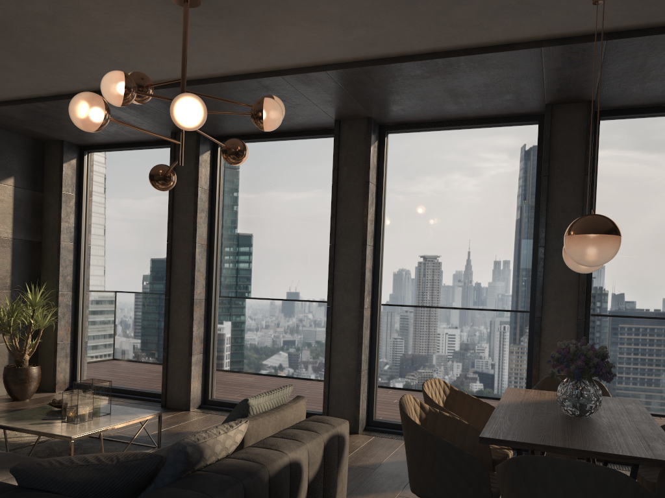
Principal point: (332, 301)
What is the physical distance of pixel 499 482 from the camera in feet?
7.03

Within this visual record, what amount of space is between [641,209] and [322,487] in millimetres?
3675

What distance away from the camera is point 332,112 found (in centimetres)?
531

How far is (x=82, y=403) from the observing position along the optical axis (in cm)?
416

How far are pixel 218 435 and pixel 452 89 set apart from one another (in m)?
3.42

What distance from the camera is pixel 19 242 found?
263 inches

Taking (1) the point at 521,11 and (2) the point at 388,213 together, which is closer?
(1) the point at 521,11

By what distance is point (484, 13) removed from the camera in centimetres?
343

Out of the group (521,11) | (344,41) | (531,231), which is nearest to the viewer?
(521,11)

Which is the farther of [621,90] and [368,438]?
[368,438]

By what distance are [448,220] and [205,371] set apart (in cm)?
310

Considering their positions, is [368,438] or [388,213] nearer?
[368,438]

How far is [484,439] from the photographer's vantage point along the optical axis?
2.40 meters

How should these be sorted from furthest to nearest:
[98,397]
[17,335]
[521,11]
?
[17,335] > [98,397] > [521,11]

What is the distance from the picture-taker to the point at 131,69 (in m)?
4.57

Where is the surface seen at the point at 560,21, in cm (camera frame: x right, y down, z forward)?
(138, -171, 349)

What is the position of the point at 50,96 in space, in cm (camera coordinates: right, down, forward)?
(-262, -191, 532)

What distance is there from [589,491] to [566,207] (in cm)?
346

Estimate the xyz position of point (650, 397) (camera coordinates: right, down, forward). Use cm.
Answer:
(267, 81, 482)

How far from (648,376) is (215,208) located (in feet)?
14.9

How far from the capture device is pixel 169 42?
4031mm

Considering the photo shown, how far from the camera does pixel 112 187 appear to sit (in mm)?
6907

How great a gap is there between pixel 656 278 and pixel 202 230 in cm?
440
